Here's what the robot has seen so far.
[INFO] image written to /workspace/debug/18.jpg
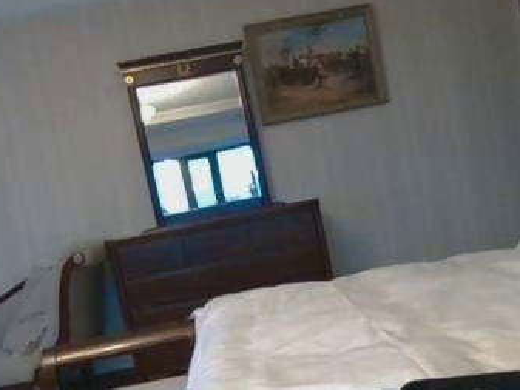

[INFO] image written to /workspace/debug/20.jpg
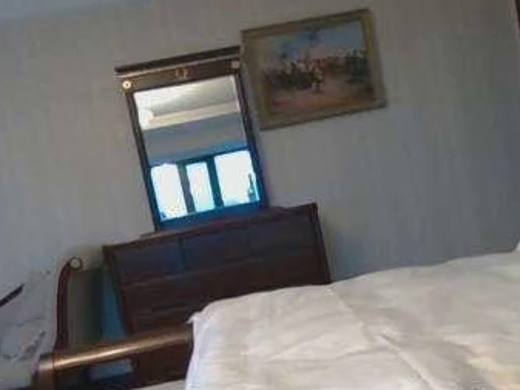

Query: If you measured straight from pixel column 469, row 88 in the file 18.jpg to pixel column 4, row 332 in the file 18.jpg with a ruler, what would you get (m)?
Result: 3.14 m.
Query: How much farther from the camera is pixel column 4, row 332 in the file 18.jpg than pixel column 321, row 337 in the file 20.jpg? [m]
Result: 2.44 m.
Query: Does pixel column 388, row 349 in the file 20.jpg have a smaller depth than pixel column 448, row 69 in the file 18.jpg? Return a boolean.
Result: True
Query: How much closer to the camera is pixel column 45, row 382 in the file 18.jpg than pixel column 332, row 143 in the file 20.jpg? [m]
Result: 2.06 m.
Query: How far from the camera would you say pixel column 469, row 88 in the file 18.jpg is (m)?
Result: 3.85 m.
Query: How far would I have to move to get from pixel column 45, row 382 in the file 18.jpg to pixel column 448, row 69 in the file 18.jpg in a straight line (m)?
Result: 3.07 m.
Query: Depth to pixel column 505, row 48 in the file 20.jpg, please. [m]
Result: 3.89 m.
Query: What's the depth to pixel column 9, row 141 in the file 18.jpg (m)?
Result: 3.72 m.
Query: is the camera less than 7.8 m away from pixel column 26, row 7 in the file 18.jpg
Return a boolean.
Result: True
